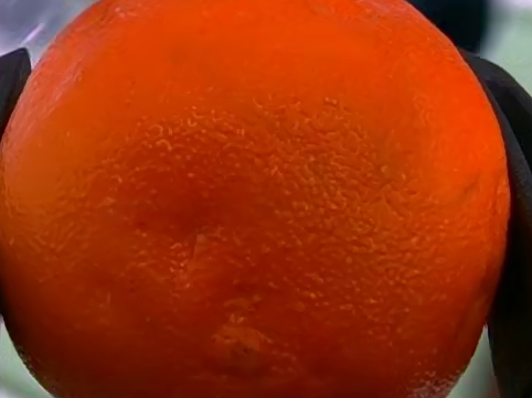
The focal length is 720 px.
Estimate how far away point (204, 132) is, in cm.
7.6
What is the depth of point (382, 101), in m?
0.078
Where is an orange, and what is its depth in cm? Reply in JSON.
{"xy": [253, 192], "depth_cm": 7.5}
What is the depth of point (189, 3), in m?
0.084
